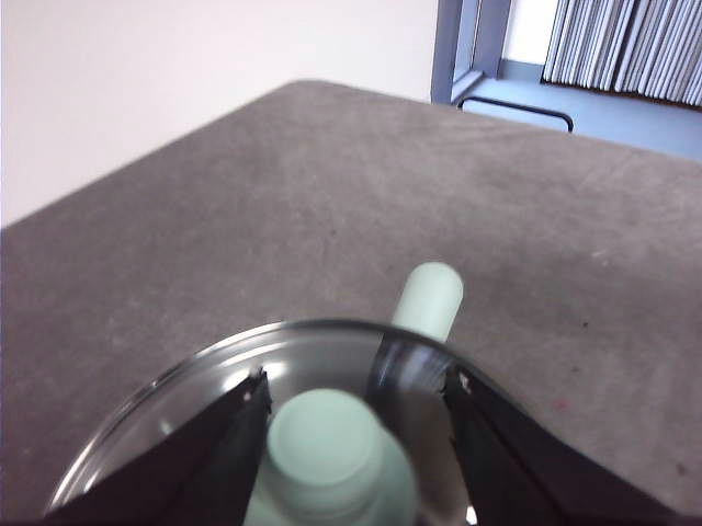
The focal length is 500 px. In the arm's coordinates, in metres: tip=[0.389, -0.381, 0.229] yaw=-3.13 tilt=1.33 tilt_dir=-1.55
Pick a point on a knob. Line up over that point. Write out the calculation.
Knob: at (330, 449)
Where the gripper would land: (364, 401)
Error right in the picture: about -0.008 m
Error up in the picture: about -0.013 m
Picture right, in the arm's axes = (cos(yaw), sin(yaw)) = (cos(-3.13), sin(-3.13)) = (-1.000, -0.012)
Picture up, in the arm's axes = (-sin(yaw), cos(yaw)) = (0.012, -1.000)
Move = error right * picture right + error up * picture up = -0.008 * (-1.000, -0.012) + (-0.013) * (0.012, -1.000) = (0.008, 0.013) m
New position = tip + move = (0.389, -0.381) + (0.008, 0.013) = (0.397, -0.368) m
Length of the move = sqrt(0.008^2 + 0.013^2) = 0.015 m
Lined up to begin with (within 0.02 m)? 0.015 < 0.02, so yes
